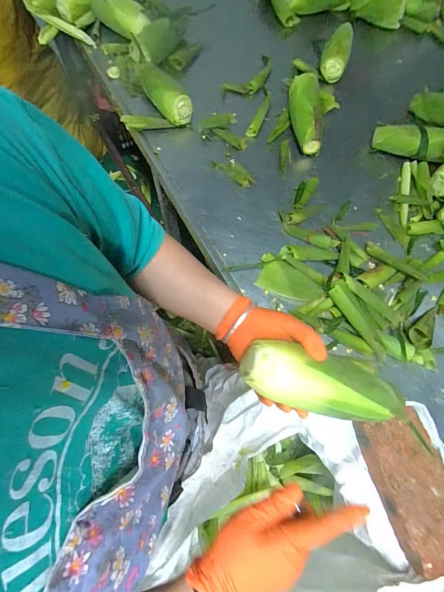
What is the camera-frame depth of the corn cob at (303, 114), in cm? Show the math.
Opposite edges: (302, 73), (311, 156)
Real size parallel to the image plane ≈ 20.6 cm
Size in the image = sqrt((311 - 302)^2 + (156 - 73)^2) = 83 px
Focal length ≈ 300 px
Distance from the camera = focal length * real size / size in the image = 300 * 20.6 / 83 = 74.5 cm
